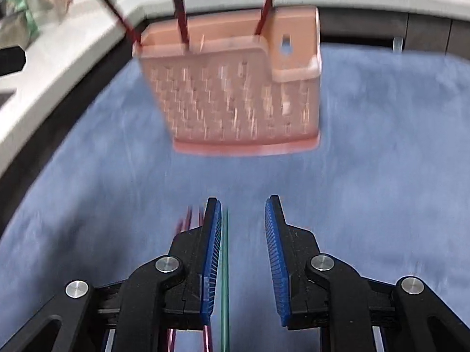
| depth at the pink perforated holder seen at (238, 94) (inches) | 11.7 |
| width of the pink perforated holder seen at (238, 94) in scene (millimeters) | 176 |
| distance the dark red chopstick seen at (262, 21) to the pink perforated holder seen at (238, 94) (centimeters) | 8.0 |
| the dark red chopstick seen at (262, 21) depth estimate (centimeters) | 28.5 |
